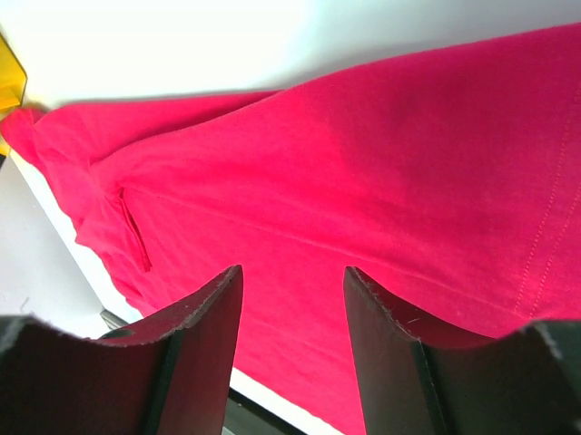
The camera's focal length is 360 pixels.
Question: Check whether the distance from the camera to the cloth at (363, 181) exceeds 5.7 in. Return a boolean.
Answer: True

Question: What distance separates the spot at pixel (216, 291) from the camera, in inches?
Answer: 4.4 in

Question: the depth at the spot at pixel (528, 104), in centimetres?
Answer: 12.7 cm

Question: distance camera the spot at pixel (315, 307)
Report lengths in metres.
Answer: 0.281 m

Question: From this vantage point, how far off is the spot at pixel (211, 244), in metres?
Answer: 0.336 m

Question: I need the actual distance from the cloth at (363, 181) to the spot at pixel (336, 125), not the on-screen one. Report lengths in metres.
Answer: 0.036 m

